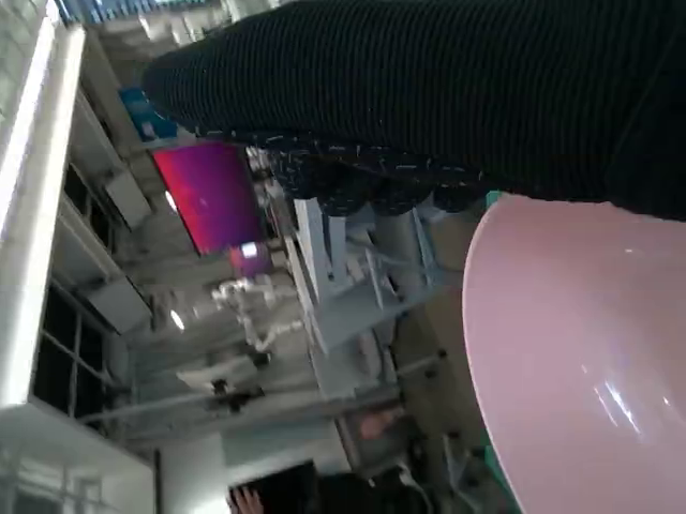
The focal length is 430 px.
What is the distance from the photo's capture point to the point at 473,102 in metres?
0.058

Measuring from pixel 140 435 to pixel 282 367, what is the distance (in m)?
1.341

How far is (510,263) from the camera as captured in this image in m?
0.207

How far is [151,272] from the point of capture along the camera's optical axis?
4.519 m

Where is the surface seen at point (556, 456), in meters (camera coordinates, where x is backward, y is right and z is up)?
(-0.198, 0.099, -0.093)

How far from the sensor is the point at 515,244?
0.200 meters

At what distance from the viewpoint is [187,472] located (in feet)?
12.338

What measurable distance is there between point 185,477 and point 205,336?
123.2 centimetres

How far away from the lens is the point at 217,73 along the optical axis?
7.1 cm

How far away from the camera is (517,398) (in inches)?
8.45

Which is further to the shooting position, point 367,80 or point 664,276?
point 664,276

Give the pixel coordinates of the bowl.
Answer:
[579,364]

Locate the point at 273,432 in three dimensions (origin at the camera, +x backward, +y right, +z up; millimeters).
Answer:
(-3909, -619, -1607)

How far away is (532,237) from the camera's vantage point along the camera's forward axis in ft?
0.640

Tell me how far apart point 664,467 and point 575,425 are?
0.112 ft

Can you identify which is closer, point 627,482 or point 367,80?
point 367,80

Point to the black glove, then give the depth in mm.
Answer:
[450,96], 59 mm

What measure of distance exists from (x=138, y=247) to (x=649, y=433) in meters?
4.991
